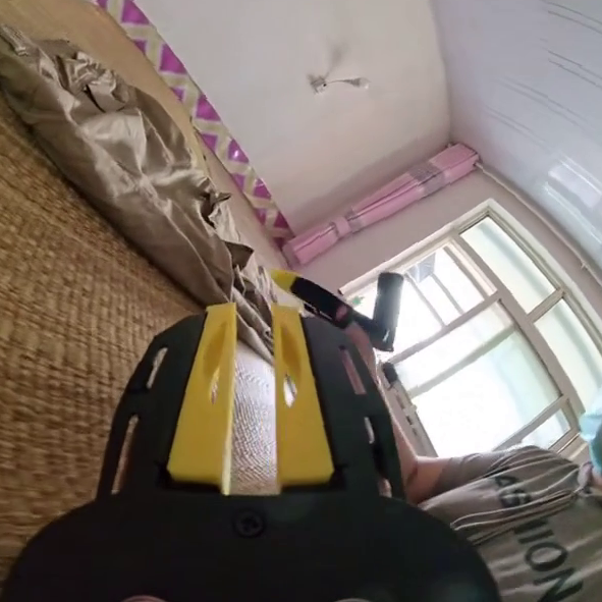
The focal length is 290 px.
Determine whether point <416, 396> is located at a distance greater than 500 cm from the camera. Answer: no
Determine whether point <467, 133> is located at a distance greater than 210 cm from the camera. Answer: yes
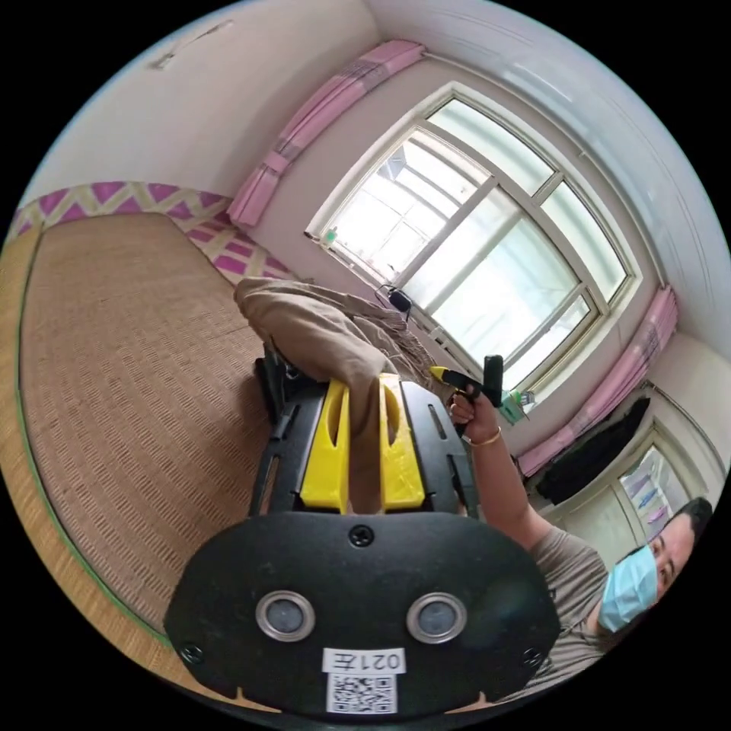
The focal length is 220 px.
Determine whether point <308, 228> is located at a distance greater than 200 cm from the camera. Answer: no
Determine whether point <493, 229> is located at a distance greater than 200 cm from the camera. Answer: no
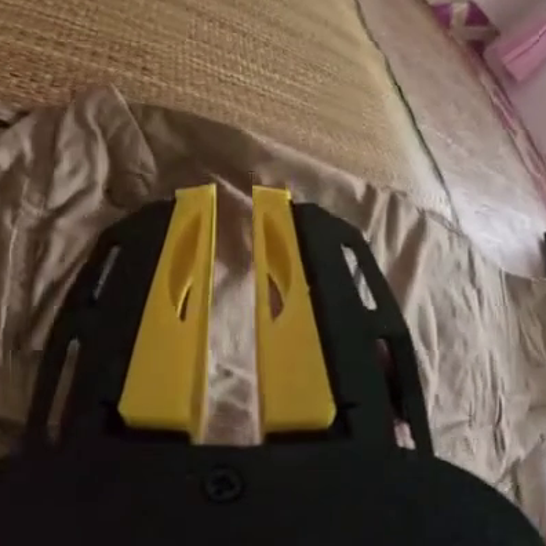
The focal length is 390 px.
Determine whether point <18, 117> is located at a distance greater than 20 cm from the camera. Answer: yes
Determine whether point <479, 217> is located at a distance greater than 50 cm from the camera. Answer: yes
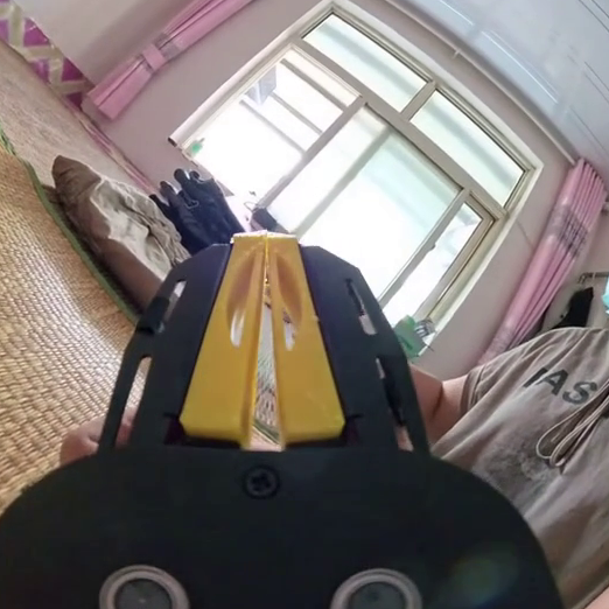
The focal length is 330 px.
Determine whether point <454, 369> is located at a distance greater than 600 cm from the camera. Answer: no
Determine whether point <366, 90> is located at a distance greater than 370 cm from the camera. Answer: no
